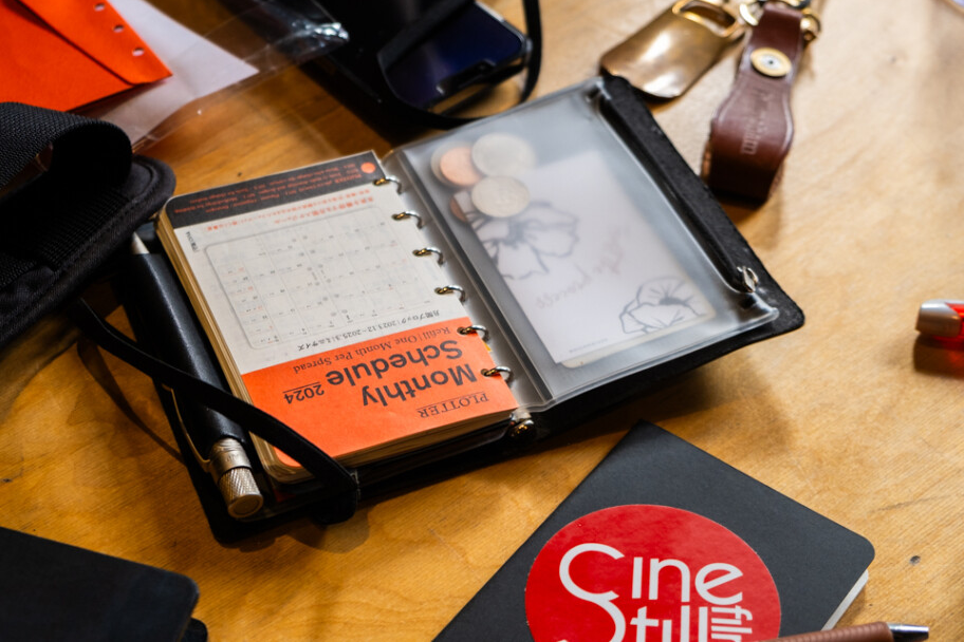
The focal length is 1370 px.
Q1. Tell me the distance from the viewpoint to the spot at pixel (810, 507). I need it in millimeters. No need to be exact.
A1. 449 mm

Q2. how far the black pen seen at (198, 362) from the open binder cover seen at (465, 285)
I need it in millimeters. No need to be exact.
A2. 96 mm

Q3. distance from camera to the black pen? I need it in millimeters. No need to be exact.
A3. 441 mm

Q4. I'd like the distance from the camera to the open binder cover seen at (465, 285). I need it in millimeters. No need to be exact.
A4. 474 mm

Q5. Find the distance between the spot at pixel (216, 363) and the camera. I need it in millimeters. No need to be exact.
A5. 447 mm

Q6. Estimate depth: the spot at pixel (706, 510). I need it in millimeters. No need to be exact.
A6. 443 mm

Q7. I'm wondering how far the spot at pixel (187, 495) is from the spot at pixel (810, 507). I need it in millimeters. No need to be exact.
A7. 202 mm

